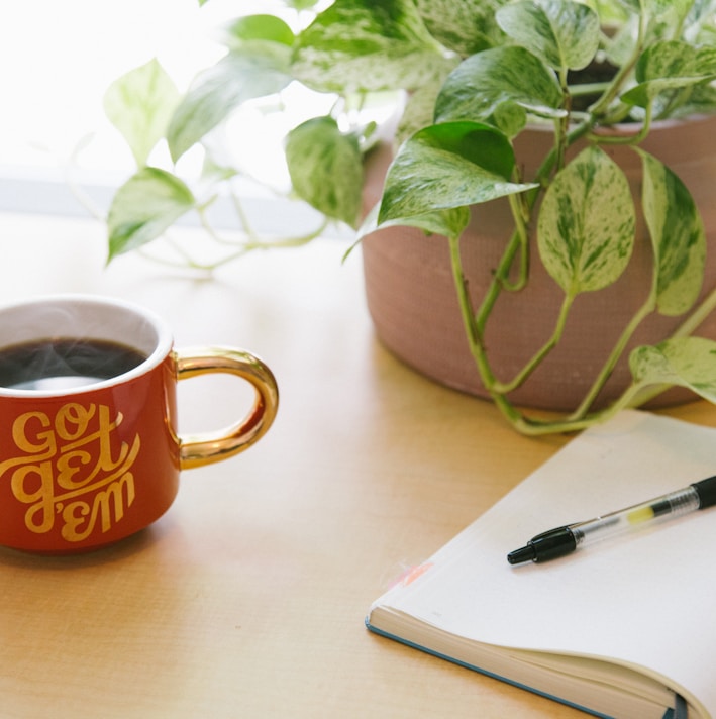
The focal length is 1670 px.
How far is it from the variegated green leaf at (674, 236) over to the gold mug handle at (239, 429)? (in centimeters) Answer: 21.3
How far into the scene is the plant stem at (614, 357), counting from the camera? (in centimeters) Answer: 76.3
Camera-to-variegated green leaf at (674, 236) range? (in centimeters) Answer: 75.0
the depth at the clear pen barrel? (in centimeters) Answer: 70.0
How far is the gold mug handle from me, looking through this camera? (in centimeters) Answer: 72.3
